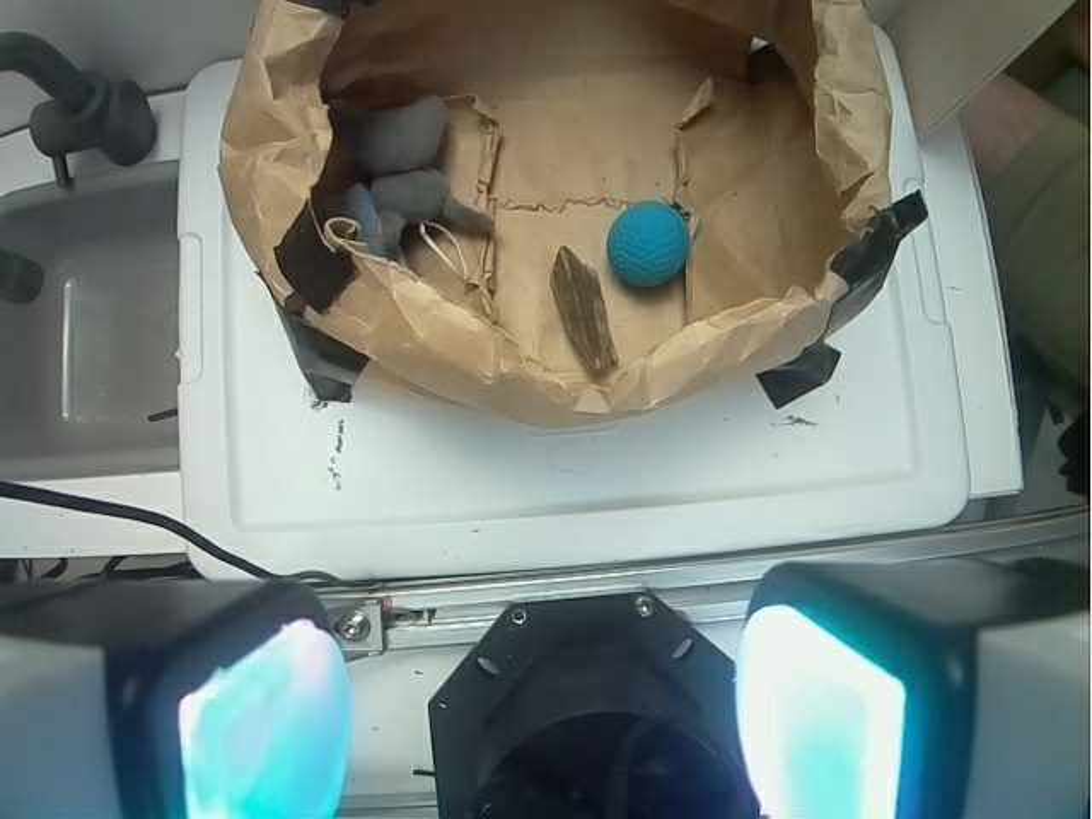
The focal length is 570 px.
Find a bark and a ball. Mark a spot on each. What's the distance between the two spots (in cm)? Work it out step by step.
Bark: pixel (584, 307), depth ≈ 28.0 cm
Ball: pixel (652, 243), depth ≈ 26.2 cm
Offset across the image ≈ 4.1 cm
Depth offset = 28.0 - 26.2 = 1.8 cm
Straight-line distance = √(offset across the image² + depth offset²) = √(4.1² + 1.8²) = 4.5 cm
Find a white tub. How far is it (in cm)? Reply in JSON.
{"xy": [598, 483], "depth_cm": 28.7}
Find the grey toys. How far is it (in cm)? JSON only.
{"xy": [401, 162], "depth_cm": 26.7}
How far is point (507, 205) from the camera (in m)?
0.297
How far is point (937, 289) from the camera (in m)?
0.292
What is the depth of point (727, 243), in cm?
29.2
